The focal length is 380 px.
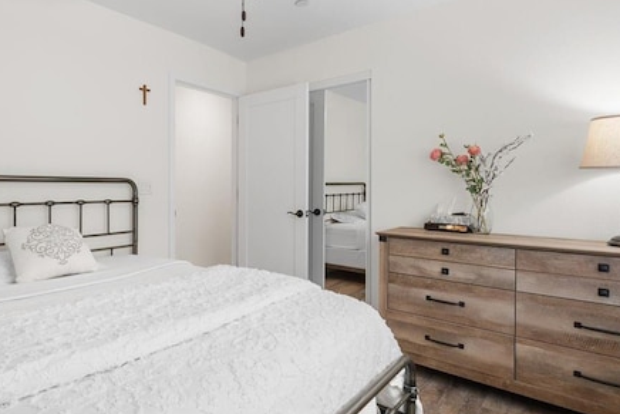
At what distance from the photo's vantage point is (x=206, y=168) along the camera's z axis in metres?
4.74

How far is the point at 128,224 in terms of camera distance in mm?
3004

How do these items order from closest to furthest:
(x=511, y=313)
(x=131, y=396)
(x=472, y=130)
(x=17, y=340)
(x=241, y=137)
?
(x=131, y=396) < (x=17, y=340) < (x=511, y=313) < (x=472, y=130) < (x=241, y=137)

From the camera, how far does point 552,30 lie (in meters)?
2.69

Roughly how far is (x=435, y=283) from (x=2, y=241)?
284 centimetres

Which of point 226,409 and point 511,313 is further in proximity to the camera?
point 511,313

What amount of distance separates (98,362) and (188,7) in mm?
2669

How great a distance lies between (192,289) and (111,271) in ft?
2.40

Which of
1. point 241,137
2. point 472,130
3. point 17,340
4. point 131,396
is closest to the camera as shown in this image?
point 131,396

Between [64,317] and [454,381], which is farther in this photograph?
[454,381]

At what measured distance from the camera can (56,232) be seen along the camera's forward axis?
2.07m

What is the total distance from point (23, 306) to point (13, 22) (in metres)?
1.93

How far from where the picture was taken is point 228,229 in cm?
505

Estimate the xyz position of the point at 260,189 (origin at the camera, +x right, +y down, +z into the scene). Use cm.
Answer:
(-53, -18, 390)

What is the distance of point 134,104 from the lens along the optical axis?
2986 millimetres

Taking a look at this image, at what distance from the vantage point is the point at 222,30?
325 cm

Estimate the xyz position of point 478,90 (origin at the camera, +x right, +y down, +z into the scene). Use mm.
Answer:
(1185, -853, 2948)

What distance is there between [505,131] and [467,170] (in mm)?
352

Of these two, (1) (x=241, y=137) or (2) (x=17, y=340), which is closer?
(2) (x=17, y=340)

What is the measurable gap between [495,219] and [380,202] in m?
0.84

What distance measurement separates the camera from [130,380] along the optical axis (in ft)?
3.28

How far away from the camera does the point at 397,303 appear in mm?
2824

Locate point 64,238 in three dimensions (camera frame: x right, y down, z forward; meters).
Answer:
(-1.45, 0.19, 2.07)
